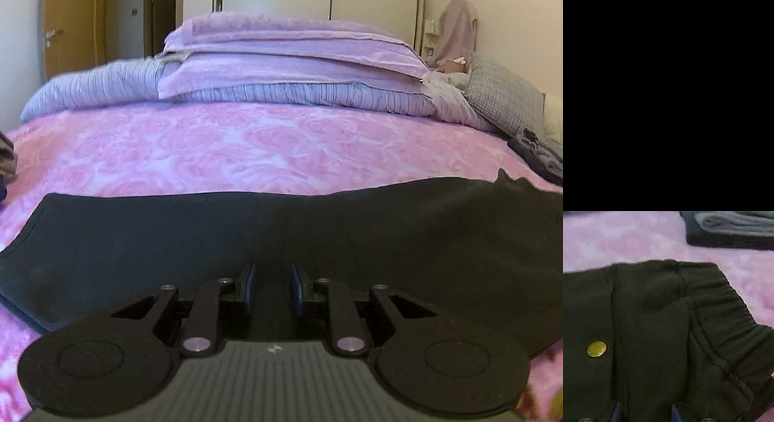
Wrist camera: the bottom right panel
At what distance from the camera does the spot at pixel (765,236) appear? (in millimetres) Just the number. 537
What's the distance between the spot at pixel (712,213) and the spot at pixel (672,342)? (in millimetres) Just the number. 447
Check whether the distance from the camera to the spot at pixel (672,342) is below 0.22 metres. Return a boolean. True
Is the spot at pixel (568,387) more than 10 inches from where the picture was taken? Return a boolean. False
